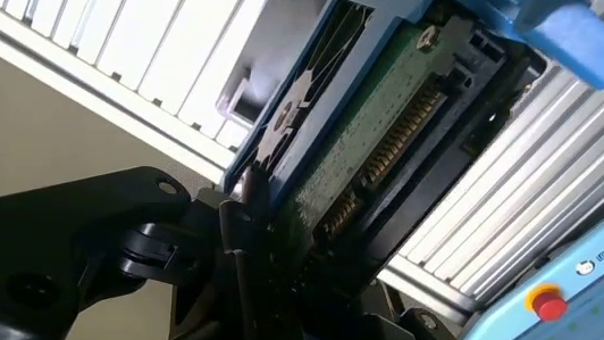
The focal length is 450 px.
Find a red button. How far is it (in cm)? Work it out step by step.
Pixel: (550, 306)
Endpoints: (538, 295), (560, 317)
Size in pixels = √((560 - 538)² + (317 - 295)²) = 31 px
Real size ≈ 2.9 cm
Distance from the camera = focal length × real size / size in pixels = 450 × 2.9 / 31 = 42.1 cm
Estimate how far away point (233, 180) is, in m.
0.210
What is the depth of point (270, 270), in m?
0.102
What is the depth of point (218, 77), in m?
0.391
